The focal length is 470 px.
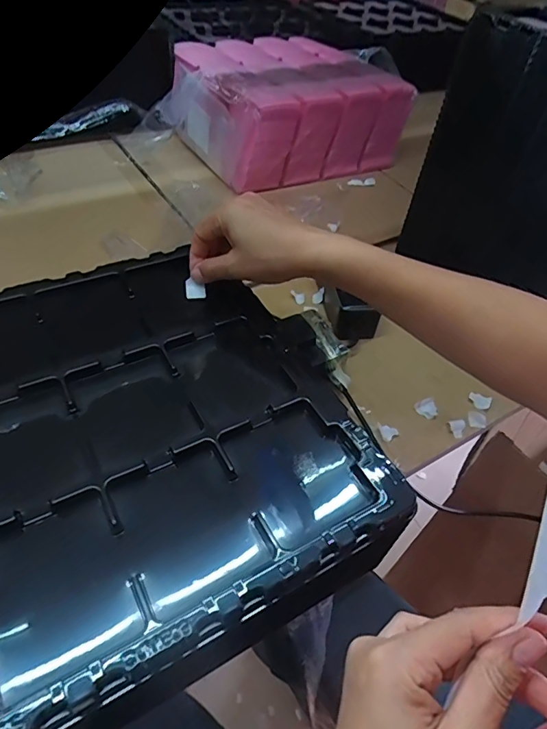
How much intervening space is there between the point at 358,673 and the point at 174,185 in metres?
0.708

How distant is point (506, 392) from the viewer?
0.372 meters

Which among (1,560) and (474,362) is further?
(474,362)

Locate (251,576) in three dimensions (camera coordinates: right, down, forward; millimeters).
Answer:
(-13, 127, 280)

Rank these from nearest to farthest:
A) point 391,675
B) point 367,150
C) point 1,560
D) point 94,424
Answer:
1. point 391,675
2. point 1,560
3. point 94,424
4. point 367,150

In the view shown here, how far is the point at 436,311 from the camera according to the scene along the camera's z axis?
0.359m

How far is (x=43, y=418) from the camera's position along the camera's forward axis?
355mm

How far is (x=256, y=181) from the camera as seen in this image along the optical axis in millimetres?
747

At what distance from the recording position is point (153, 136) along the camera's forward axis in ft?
2.731

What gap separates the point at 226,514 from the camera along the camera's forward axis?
1.114 feet

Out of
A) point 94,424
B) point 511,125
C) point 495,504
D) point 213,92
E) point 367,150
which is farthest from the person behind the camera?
point 367,150

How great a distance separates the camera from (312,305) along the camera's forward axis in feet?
1.979

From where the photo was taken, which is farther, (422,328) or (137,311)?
(137,311)

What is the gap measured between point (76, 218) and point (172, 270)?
0.339 metres

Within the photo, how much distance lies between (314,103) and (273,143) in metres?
0.087

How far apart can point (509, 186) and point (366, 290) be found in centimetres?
31.8

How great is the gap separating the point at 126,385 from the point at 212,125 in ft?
1.765

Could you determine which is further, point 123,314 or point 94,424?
point 123,314

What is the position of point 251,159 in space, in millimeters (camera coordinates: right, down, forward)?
(-33, -314, 715)

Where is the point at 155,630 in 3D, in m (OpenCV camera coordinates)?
(-0.064, 0.145, 0.255)

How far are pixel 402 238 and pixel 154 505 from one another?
55.5cm

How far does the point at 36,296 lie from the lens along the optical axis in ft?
1.378

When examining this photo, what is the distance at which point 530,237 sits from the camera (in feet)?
1.900
